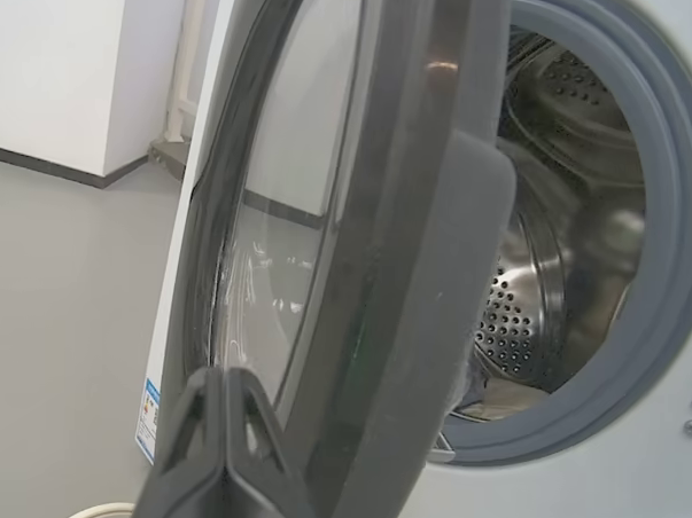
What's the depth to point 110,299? 42.4 in
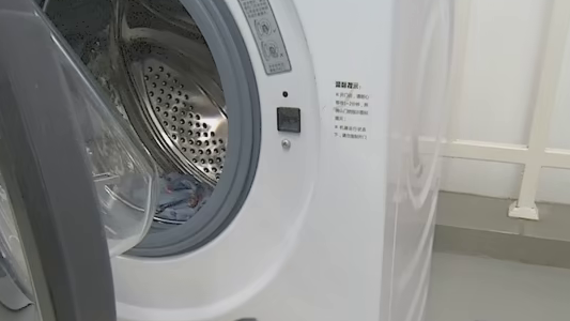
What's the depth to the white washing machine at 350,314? 19.7 in
